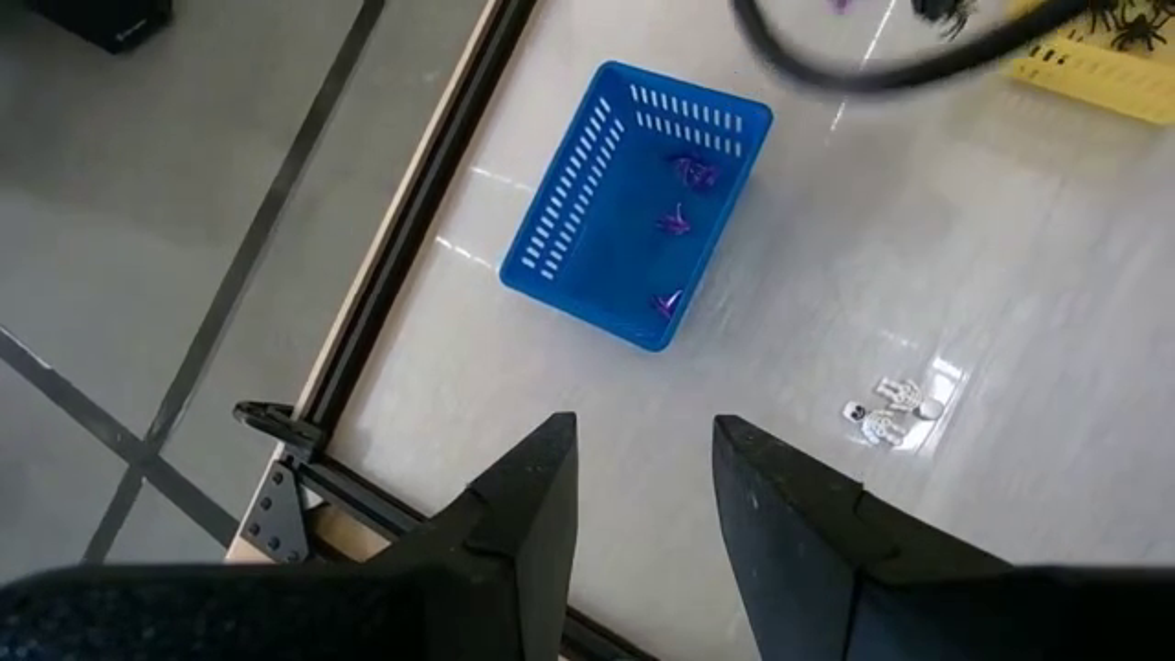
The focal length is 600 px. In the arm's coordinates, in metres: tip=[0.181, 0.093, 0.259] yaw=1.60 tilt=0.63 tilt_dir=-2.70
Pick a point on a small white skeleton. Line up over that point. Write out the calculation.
Small white skeleton: at (884, 430)
Going straight down, the gripper lands at: (737, 458)
Offset right in the picture ≈ 0.083 m
Offset up in the picture ≈ 0.014 m
Picture right, in the arm's axes = (cos(yaw), sin(yaw)) = (cos(1.60), sin(1.60)) = (-0.029, 1.000)
Picture up, in the arm's axes = (-sin(yaw), cos(yaw)) = (-1.000, -0.029)
Move = offset right × picture right + offset up × picture up = 0.083 × (-0.029, 1.000) + 0.014 × (-1.000, -0.029) = (-0.016, 0.083) m
Target = tip + move = (0.181, 0.093) + (-0.016, 0.083) = (0.165, 0.176) m
Length of the move = √((-0.016)² + 0.083²) = 0.085 m
Lined up before the move (within 0.02 m)? 0.085 ≥ 0.02, so no
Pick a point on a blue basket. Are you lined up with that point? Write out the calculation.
Blue basket: at (597, 259)
Going straight down, the gripper lands at: (737, 458)
Offset right in the picture ≈ -0.083 m
Offset up in the picture ≈ 0.131 m
Picture right, in the arm's axes = (cos(yaw), sin(yaw)) = (cos(1.60), sin(1.60)) = (-0.029, 1.000)
Picture up, in the arm's axes = (-sin(yaw), cos(yaw)) = (-1.000, -0.029)
Move = offset right × picture right + offset up × picture up = -0.083 × (-0.029, 1.000) + 0.131 × (-1.000, -0.029) = (-0.129, -0.087) m
Target = tip + move = (0.181, 0.093) + (-0.129, -0.087) = (0.052, 0.006) m
Length of the move = √((-0.129)² + (-0.087)²) = 0.156 m
Lined up (within 0.02 m)? 0.156 ≥ 0.02, so no
